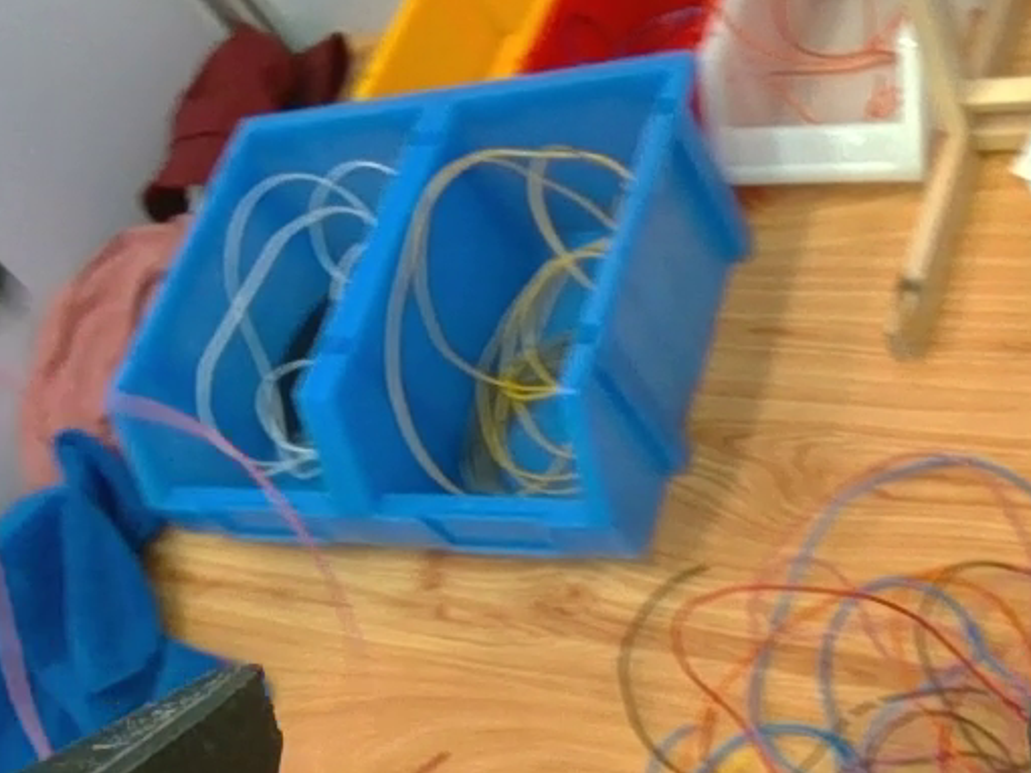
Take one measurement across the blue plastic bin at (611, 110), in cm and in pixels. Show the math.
Real size ≈ 25.0 cm
Opposite edges: (432, 94), (432, 547)
Apparent size = 547 - 94 = 453 px
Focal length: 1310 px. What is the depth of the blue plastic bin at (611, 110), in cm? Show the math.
Distance = focal length × real size / apparent size = 1310 × 25.0 / 453 = 72.3 cm
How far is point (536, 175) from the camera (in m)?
0.72
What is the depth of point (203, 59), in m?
0.99
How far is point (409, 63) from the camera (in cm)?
83.8
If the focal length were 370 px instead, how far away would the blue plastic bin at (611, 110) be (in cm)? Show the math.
Distance = focal length × real size / apparent size = 370 × 25.0 / 453 = 20.4 cm
